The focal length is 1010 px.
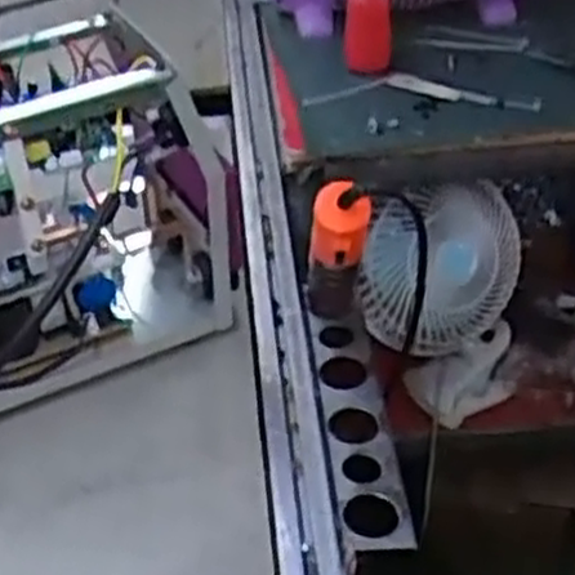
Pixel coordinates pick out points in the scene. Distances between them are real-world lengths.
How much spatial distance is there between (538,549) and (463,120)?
653 mm

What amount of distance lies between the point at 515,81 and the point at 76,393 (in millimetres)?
582

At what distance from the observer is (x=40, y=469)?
70.9 cm

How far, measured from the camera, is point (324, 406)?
803 millimetres

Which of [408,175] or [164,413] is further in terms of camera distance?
[408,175]

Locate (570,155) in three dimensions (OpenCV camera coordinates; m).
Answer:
(0.281, -0.130, 1.032)

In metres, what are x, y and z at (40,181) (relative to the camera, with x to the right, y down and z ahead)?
(-0.171, -0.074, 0.693)

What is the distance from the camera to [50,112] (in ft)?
2.244

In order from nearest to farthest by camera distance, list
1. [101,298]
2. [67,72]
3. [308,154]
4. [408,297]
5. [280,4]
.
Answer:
[67,72] < [101,298] < [308,154] < [408,297] < [280,4]

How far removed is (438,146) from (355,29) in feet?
0.589

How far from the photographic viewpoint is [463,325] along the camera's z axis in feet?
3.824

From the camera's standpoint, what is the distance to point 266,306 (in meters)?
0.859

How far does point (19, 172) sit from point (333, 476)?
31.4 centimetres

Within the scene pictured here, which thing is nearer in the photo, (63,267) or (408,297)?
(63,267)

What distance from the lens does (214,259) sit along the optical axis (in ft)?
2.672

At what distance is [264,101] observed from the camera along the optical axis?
3.788 feet

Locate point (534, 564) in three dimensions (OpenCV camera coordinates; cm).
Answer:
(34.0, 38.2, 139.1)

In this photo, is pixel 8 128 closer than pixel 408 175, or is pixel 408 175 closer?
pixel 8 128

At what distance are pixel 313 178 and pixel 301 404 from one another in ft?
0.998

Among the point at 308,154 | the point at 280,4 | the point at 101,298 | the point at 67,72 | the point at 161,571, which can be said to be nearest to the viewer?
the point at 161,571

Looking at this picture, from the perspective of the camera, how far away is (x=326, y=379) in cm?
82.5

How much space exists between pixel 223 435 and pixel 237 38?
2.145ft

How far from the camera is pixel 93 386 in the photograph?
78.2cm
